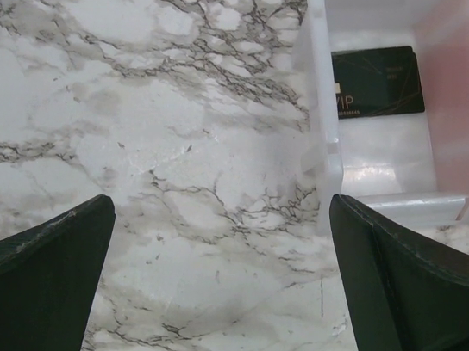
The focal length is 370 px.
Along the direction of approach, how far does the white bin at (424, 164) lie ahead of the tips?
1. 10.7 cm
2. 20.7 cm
1.
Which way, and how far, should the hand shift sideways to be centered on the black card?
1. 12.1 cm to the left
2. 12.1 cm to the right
2.
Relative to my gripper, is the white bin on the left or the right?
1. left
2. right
2.
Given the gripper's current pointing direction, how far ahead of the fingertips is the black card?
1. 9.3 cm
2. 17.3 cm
2.
